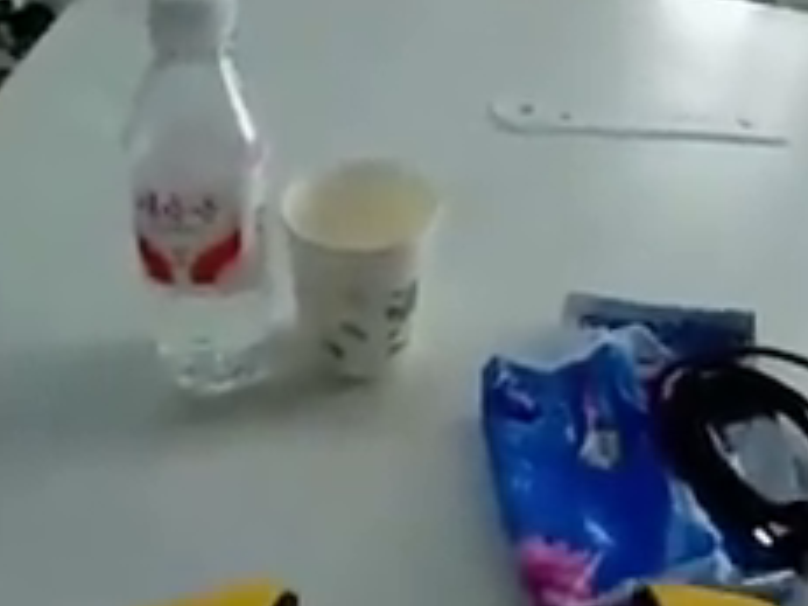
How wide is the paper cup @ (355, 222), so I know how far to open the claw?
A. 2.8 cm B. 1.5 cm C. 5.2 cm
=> C
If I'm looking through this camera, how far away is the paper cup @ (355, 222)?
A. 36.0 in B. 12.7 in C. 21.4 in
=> B
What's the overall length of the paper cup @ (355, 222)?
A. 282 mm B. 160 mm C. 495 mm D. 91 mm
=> D
